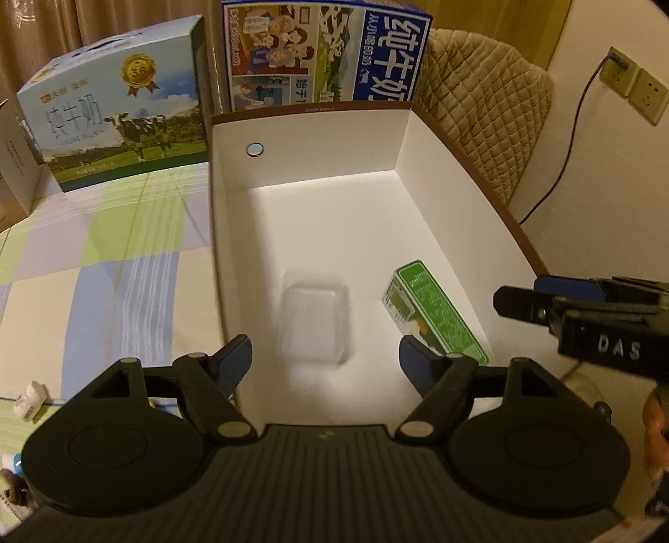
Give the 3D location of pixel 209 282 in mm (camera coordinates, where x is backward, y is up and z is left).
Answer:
(-314, -18, 125)

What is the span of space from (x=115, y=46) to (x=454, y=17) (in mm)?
542

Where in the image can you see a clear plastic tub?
(313,322)

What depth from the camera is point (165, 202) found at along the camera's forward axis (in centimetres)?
37.1

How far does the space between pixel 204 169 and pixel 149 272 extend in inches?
7.06

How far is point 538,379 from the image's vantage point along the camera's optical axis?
72 millimetres

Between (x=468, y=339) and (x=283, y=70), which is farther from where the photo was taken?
(x=283, y=70)

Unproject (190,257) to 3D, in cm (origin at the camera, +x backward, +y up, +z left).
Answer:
(-32.8, 0.9, 15.4)

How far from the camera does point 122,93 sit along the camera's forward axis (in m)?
0.286

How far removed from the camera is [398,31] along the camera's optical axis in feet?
1.064

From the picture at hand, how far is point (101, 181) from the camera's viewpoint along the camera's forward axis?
15.05 inches

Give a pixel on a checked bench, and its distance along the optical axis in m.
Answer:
(108, 267), 0.309 m

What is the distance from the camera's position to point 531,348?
231mm

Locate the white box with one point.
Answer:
(401, 142)

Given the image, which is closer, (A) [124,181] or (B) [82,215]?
(B) [82,215]

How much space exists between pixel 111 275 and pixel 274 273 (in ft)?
0.658

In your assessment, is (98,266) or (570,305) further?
(98,266)

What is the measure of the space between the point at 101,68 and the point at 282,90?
10.31 inches

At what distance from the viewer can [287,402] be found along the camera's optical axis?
25.3 centimetres

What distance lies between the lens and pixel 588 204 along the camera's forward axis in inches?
20.07
